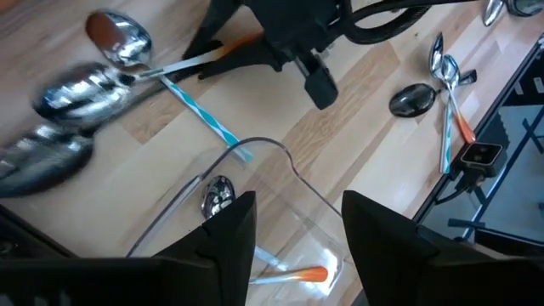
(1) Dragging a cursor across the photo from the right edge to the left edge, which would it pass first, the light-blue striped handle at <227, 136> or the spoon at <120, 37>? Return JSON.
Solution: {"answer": "the light-blue striped handle"}
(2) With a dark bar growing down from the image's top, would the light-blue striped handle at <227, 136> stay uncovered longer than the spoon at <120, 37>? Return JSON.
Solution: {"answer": "yes"}
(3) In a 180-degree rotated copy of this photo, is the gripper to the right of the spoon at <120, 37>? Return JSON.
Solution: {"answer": "no"}
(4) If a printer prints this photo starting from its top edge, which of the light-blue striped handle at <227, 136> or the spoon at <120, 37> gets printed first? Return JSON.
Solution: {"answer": "the spoon"}
